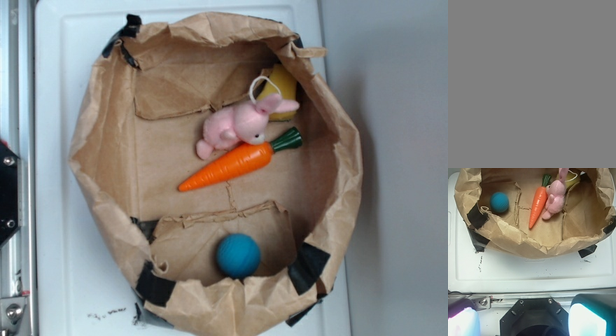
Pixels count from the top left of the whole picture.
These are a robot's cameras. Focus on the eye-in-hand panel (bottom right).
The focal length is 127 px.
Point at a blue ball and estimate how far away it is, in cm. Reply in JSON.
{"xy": [499, 202], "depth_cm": 25.5}
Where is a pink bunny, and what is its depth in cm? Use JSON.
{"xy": [555, 196], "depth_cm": 24.6}
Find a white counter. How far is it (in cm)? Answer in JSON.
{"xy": [537, 271], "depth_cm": 27.9}
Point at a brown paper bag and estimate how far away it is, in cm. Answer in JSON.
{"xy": [518, 240], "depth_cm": 16.3}
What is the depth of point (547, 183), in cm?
27.6
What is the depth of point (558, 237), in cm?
28.5
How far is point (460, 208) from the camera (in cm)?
18.7
